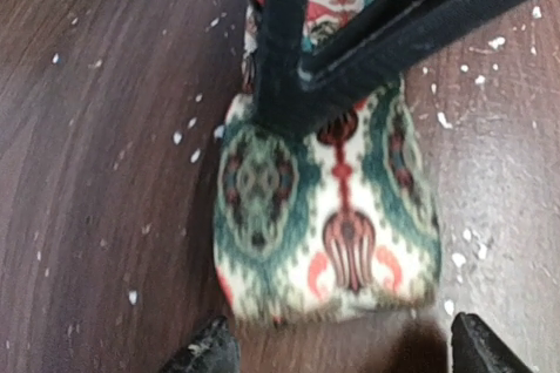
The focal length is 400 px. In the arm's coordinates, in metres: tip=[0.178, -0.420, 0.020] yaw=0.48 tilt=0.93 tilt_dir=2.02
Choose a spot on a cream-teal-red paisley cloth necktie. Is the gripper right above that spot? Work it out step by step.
Cream-teal-red paisley cloth necktie: at (329, 229)
Where the gripper would land: (342, 333)
Error right in the image ≈ -0.005 m
Error up in the image ≈ 0.024 m
Image right, in the arm's axes = (cos(yaw), sin(yaw)) = (cos(0.48), sin(0.48)) = (0.887, 0.462)
Image up, in the arm's axes = (-sin(yaw), cos(yaw)) = (-0.462, 0.887)
Move = error right · image right + error up · image up = -0.005 · (0.887, 0.462) + 0.024 · (-0.462, 0.887) = (-0.016, 0.019) m
Goal = tip + move = (0.178, -0.420) + (-0.016, 0.019) = (0.162, -0.401) m
Length of the move = √((-0.016)² + 0.019²) = 0.025 m
Lined up (within 0.02 m)? 0.025 ≥ 0.02, so no
